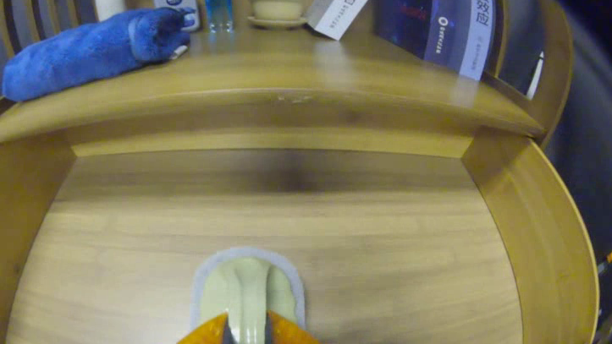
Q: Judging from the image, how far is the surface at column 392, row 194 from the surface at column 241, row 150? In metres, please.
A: 0.169 m
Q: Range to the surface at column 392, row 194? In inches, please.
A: 10.8 in
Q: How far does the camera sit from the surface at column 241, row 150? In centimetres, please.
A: 30.0 cm
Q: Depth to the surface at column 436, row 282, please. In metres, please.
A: 0.199 m
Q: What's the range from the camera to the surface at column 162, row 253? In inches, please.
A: 7.5 in
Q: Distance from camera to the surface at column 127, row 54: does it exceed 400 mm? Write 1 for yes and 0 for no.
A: 0
